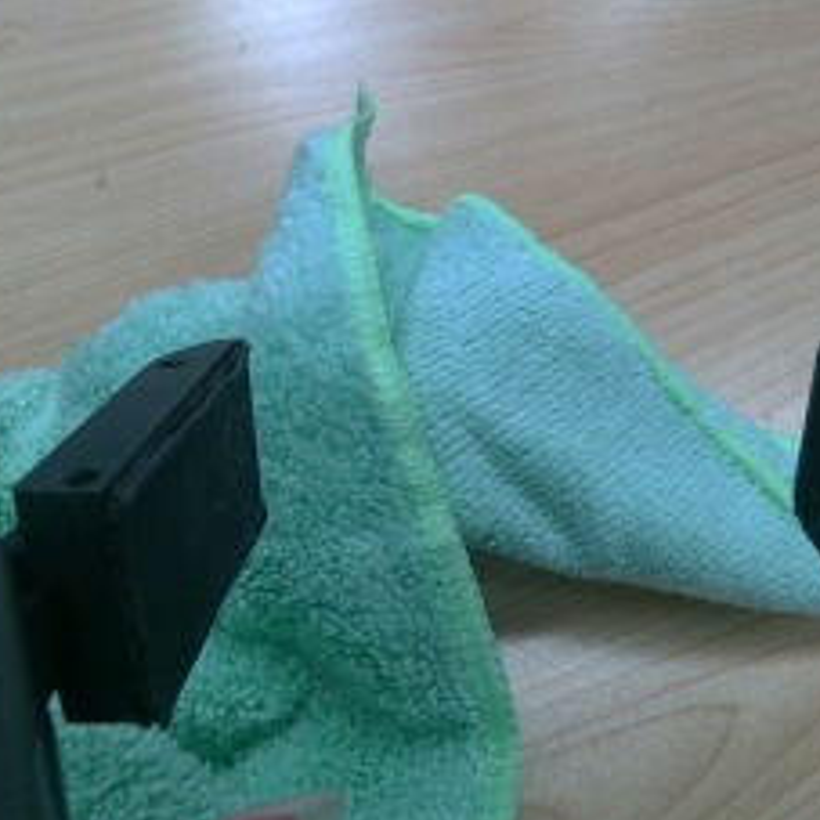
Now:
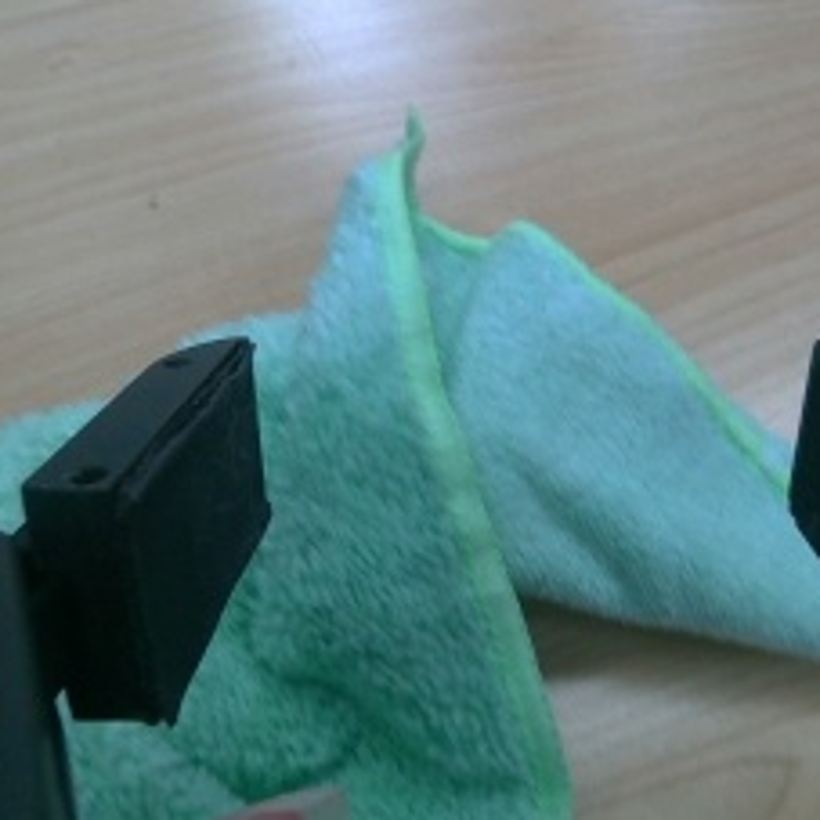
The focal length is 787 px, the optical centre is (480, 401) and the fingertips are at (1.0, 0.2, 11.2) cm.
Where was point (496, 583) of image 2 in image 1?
[446, 533]
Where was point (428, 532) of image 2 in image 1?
[376, 483]
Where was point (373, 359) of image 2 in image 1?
[323, 315]
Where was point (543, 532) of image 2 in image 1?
[491, 486]
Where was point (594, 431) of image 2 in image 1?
[540, 390]
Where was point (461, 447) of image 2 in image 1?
[409, 402]
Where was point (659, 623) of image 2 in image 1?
[603, 573]
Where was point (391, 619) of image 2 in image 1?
[341, 569]
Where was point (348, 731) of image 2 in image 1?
[300, 687]
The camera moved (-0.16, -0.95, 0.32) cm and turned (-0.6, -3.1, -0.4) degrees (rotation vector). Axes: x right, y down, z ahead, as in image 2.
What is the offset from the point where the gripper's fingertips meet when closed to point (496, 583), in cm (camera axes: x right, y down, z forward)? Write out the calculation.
In image 1: (446, 533)
Lens distortion: small
With the camera's turn undone = (446, 533) rotated by (0.6, 3.1, 0.4) degrees = (488, 524)
Disparity in y = 524 - 583 = -59 px
Pixels from centre = 524 - 401 = 123 px
Depth = (focal length * move down - pixels from centre * move ahead) / disparity = (787 * (-0.95) - 123 * 0.32) / (-59) = (-747.65 - 39.36) / (-59) = -787.01 / (-59) = 13.3 cm
Right of the camera = (x - centre x) * depth / focal length = (496 - 480) * 13.3 / 787 = 0.3 cm
Down from the camera = (y - centre y) * depth / focal length = (583 - 401) * 13.3 / 787 = 3.1 cm
Offset = (right, down, depth) - fingertips = (0.3, 3.1, 13.3) - (1.0, 0.2, 11.2) = (-0.7, 2.9, 2.1) cm
Between the fingers? no
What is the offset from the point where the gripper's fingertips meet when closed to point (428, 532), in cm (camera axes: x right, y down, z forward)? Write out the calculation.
In image 1: (376, 483)
Lens distortion: small
With the camera's turn undone = (376, 483) rotated by (0.6, 3.1, 0.4) degrees = (419, 474)
Disparity in y = 474 - 532 = -58 px
Pixels from centre = 474 - 401 = 73 px
Depth = (focal length * move down - pixels from centre * move ahead) / disparity = (787 * (-0.95) - 73 * 0.32) / (-58) = (-747.65 - 23.36) / (-58) = -771.01 / (-58) = 13.3 cm
Right of the camera = (x - centre x) * depth / focal length = (428 - 480) * 13.3 / 787 = -0.9 cm
Down from the camera = (y - centre y) * depth / focal length = (532 - 401) * 13.3 / 787 = 2.2 cm
Offset = (right, down, depth) - fingertips = (-0.9, 2.2, 13.3) - (1.0, 0.2, 11.2) = (-1.9, 2.0, 2.1) cm
Between the fingers? no
